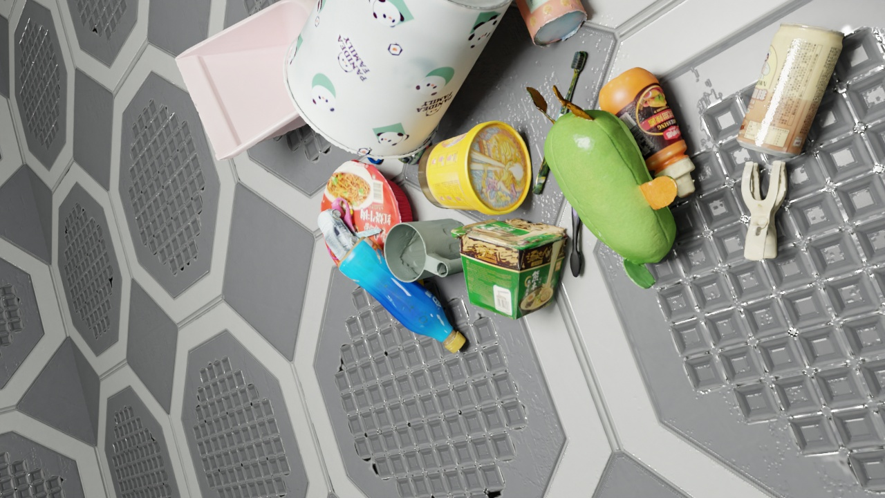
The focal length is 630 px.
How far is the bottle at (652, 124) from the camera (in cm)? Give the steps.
Edges: (610, 80), (694, 191)
Physical size parallel to the image plane ≈ 15.3 cm
Size in the image = √((694 - 610)² + (191 - 80)²) = 139 px
Depth = focal length × physical size / size in the image = 630 × 15.3 / 139 = 69.3 cm
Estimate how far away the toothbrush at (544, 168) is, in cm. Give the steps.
Edges: (583, 51), (535, 194)
Physical size parallel to the image plane ≈ 18.9 cm
Size in the image = √((583 - 535)² + (194 - 51)²) = 151 px
Depth = focal length × physical size / size in the image = 630 × 18.9 / 151 = 78.9 cm
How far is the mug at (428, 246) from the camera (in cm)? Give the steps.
Edges: (383, 250), (460, 250)
Physical size parallel to the image plane ≈ 10.9 cm
Size in the image = 460 - 383 = 77 px
Depth = focal length × physical size / size in the image = 630 × 10.9 / 77 = 89.2 cm
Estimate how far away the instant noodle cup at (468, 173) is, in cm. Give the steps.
Edges: (418, 168), (531, 168)
Physical size parallel to the image plane ≈ 15.0 cm
Size in the image = 531 - 418 = 113 px
Depth = focal length × physical size / size in the image = 630 × 15.0 / 113 = 83.6 cm
